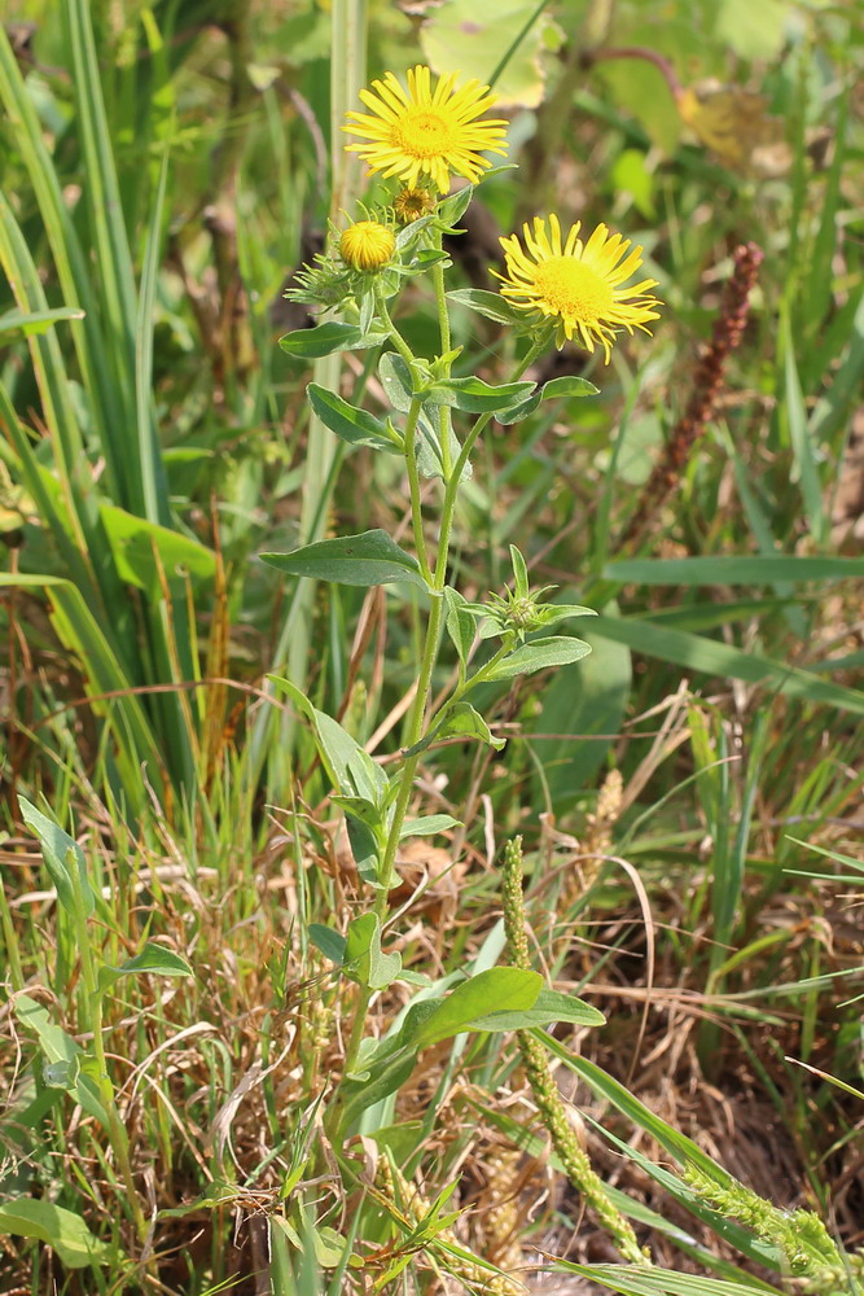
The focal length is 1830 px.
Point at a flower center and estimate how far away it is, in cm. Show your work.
Location: (573, 289)
Edges: (535, 267), (609, 310)
Size in the image = √((609 − 535)² + (310 − 267)²) = 86 px
Real size ≈ 1.7 cm
Distance from the camera = focal length × real size / size in the image = 1830 × 1.7 / 86 = 36.2 cm
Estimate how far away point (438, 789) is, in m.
0.539
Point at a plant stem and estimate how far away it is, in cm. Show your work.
Location: (100, 1062)
Edges: (69, 871), (150, 1272)
Size in the image = √((150 − 69)² + (1272 − 871)²) = 409 px
Real size ≈ 9.2 cm
Distance from the camera = focal length × real size / size in the image = 1830 × 9.2 / 409 = 41.2 cm
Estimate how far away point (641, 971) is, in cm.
53.9
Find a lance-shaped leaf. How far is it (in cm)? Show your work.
Location: (351, 560)
Edges: (262, 557), (419, 564)
Size in the image = √((419 − 262)² + (564 − 557)²) = 157 px
Real size ≈ 3.2 cm
Distance from the camera = focal length × real size / size in the image = 1830 × 3.2 / 157 = 37.3 cm
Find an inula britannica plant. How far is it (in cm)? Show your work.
Location: (375, 557)
Edges: (365, 1129), (447, 77)
Size in the image = √((447 − 365)² + (1129 − 77)²) = 1055 px
Real size ≈ 21.8 cm
Distance from the camera = focal length × real size / size in the image = 1830 × 21.8 / 1055 = 37.8 cm
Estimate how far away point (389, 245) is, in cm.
35.4
